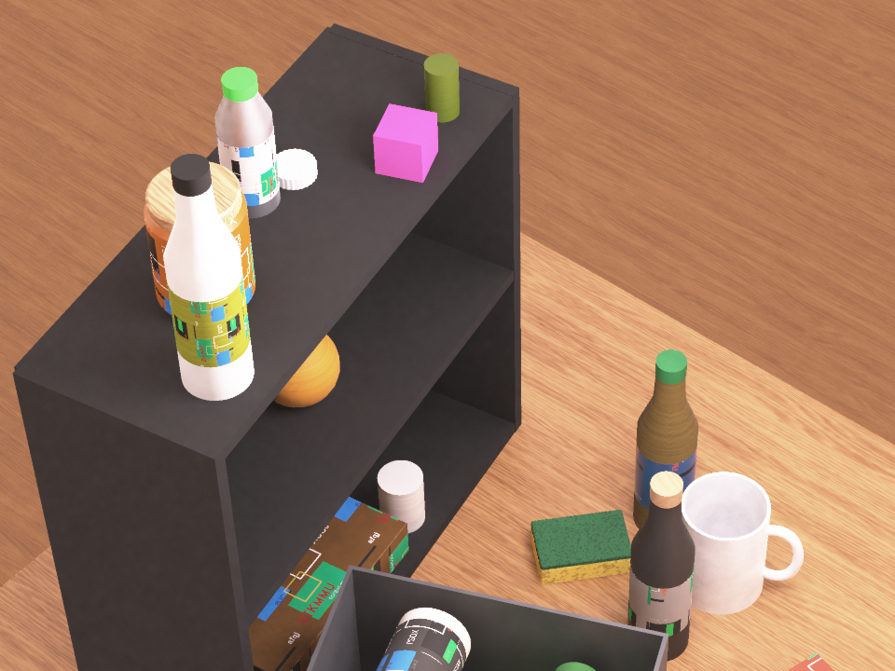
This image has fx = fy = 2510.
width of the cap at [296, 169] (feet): 0.1
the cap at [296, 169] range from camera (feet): 7.3
